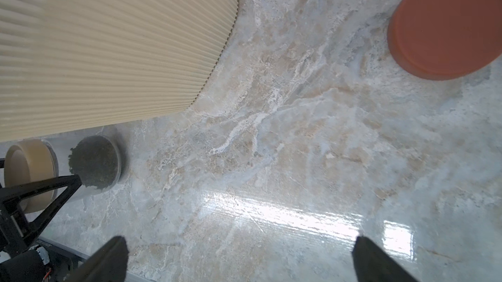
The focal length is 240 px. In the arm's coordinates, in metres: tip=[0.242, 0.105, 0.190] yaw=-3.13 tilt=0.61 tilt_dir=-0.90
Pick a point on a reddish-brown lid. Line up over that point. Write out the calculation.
Reddish-brown lid: pixel (453, 24)
Where the gripper would land: (309, 165)
Offset right in the picture ≈ 0.118 m
Offset up in the picture ≈ 0.124 m
Picture right, in the arm's axes = (cos(yaw), sin(yaw)) = (cos(-3.13), sin(-3.13)) = (-1.000, -0.012)
Picture up, in the arm's axes = (-sin(yaw), cos(yaw)) = (0.012, -1.000)
Move = offset right × picture right + offset up × picture up = 0.118 × (-1.000, -0.012) + 0.124 × (0.012, -1.000) = (-0.117, -0.125) m
Target = tip + move = (0.242, 0.105) + (-0.117, -0.125) = (0.125, -0.020) m
Length of the move = √((-0.117)² + (-0.125)²) = 0.171 m
Lined up already (within 0.02 m)? 0.171 ≥ 0.02, so no
